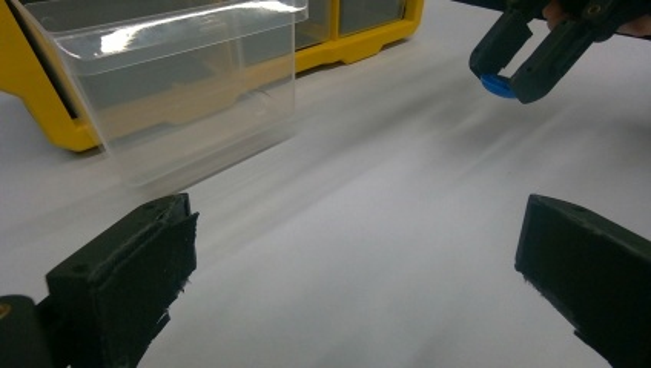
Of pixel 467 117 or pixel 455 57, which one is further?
pixel 455 57

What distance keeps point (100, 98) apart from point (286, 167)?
0.114m

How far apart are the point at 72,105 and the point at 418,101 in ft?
0.871

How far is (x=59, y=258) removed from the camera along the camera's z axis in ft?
0.570

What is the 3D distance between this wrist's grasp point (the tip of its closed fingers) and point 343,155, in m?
0.133

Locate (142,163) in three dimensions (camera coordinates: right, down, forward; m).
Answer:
(-0.102, -0.012, 0.183)

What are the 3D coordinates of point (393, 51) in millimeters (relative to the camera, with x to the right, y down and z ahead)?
(81, -157, 393)

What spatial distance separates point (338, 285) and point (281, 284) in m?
0.028

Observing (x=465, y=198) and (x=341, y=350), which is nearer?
(x=341, y=350)

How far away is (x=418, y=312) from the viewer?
0.514 feet

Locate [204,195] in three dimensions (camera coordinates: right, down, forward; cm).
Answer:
(-7.6, 0.7, 21.1)

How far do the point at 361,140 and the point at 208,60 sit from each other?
0.127 meters

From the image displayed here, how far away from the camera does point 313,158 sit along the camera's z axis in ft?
0.788

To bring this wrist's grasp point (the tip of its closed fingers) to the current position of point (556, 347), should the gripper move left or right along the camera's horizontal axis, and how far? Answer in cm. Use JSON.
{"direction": "right", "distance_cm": 9.2}

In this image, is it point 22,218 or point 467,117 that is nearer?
point 22,218

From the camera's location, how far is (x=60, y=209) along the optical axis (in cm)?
20.0

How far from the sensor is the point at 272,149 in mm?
247

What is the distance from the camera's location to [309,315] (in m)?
0.154

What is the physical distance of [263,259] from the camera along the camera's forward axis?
0.579 ft

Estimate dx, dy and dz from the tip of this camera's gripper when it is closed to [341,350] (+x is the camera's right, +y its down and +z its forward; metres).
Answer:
(-0.003, 0.064, 0.029)

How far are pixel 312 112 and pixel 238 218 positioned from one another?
128mm

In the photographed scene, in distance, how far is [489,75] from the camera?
8.16 inches

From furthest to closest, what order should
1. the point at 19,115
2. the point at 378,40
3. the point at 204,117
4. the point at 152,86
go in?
the point at 378,40, the point at 19,115, the point at 204,117, the point at 152,86

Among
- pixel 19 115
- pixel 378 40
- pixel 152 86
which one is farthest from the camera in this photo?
pixel 378 40

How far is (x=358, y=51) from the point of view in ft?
1.186

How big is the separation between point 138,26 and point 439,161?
0.197 meters

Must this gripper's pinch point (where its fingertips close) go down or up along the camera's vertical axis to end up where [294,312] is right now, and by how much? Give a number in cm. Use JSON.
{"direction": "down", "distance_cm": 5.2}
